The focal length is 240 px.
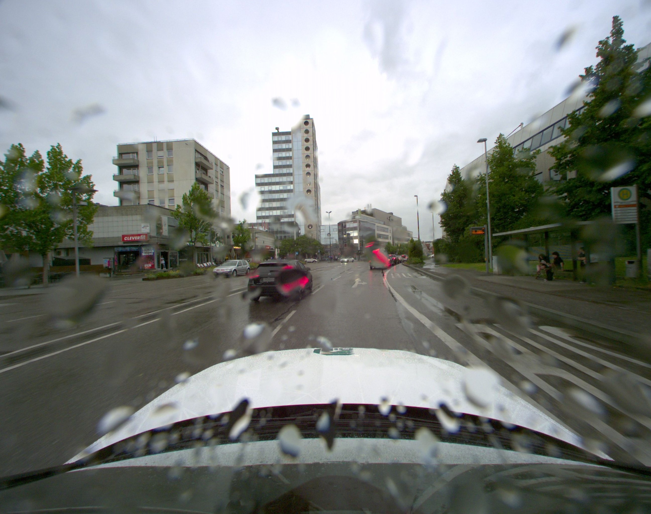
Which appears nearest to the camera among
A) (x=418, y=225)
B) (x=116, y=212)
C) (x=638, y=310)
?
(x=638, y=310)

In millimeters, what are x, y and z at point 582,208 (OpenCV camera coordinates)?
(15344, -2812, 14796)

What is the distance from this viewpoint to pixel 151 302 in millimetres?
8463

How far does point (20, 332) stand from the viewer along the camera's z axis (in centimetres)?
522

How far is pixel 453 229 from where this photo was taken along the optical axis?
110 feet

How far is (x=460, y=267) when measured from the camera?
21637 mm

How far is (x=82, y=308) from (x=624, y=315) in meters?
14.4

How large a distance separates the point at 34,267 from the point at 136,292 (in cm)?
3332

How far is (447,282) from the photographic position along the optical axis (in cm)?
1244

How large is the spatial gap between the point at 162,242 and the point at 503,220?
3750 centimetres

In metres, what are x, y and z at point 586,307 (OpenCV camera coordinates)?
(6.10, 1.22, 5.78)

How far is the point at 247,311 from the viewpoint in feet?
24.3

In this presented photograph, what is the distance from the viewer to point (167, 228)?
1235 inches

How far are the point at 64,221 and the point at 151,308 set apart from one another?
612 inches

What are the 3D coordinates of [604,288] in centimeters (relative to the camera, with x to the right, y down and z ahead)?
(937, 110, 831)

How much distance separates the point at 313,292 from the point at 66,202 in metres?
17.4

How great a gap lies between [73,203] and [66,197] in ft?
11.6

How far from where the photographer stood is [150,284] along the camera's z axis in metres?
15.4

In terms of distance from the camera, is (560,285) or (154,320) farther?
(560,285)

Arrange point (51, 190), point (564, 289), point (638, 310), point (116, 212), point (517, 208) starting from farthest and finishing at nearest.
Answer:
point (116, 212)
point (517, 208)
point (51, 190)
point (564, 289)
point (638, 310)

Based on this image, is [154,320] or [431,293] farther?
[431,293]

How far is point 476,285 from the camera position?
9.73 m

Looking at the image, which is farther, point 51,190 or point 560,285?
point 51,190
